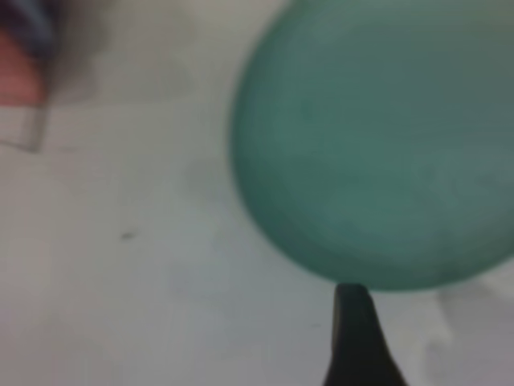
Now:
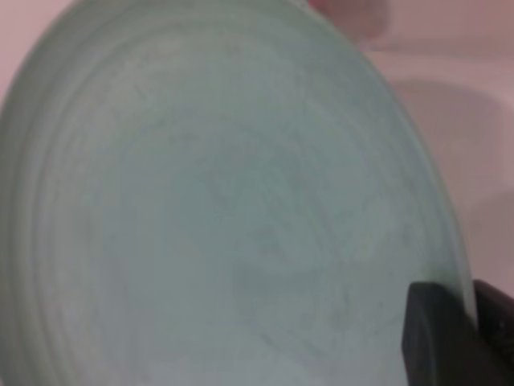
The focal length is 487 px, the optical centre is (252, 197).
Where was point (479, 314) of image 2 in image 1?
on the gripper
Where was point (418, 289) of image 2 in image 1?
on the gripper
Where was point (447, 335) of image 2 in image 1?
on the gripper
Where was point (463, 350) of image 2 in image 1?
on the gripper
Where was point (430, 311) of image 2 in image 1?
on the gripper
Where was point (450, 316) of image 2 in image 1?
on the gripper
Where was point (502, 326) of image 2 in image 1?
on the gripper
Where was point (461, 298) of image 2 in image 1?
on the gripper
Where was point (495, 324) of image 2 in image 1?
on the gripper
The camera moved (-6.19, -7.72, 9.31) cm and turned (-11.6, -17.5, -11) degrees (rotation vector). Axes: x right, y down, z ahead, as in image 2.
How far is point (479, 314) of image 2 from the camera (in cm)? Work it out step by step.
Match in image 1: it moves with the camera, so can't triangulate
Depth by eye ≈ 10.8 cm
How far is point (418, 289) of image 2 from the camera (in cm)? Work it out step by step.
Match in image 1: it moves with the camera, so can't triangulate
Depth by eye ≈ 12.1 cm
